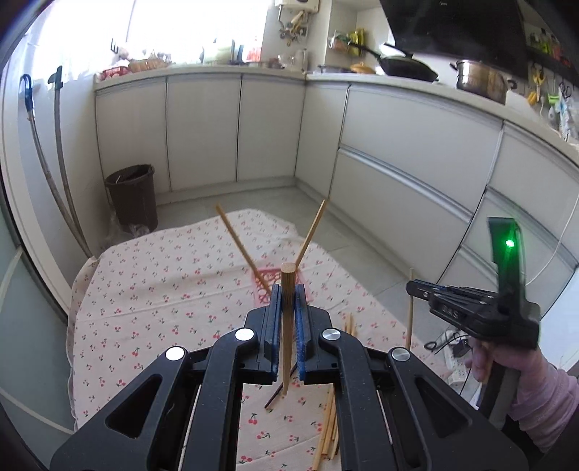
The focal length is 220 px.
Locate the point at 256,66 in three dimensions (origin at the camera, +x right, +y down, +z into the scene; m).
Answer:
(-0.209, -1.065, 1.087)

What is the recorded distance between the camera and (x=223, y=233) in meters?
0.561

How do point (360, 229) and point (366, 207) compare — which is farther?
point (360, 229)

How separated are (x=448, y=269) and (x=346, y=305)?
0.518 metres

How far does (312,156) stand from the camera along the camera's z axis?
4.143ft

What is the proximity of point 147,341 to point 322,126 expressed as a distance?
1.212 m

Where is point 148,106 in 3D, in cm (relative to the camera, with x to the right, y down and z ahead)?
(-70.4, -64.8, 80.7)

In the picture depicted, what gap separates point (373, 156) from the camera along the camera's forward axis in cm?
87.3

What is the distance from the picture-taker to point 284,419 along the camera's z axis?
0.231m

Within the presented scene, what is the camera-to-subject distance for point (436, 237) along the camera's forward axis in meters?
0.686

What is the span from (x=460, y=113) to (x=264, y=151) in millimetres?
1081

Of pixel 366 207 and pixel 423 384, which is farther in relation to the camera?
pixel 366 207

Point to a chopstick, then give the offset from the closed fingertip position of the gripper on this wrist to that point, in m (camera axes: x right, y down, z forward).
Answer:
[287, 326], offset (-0.001, 0.016, -0.012)

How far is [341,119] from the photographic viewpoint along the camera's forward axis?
0.978 meters

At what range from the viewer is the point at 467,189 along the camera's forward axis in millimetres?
537

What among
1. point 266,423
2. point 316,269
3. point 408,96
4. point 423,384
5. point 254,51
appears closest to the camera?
point 423,384

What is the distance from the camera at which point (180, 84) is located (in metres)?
0.827

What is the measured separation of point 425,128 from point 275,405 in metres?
0.878
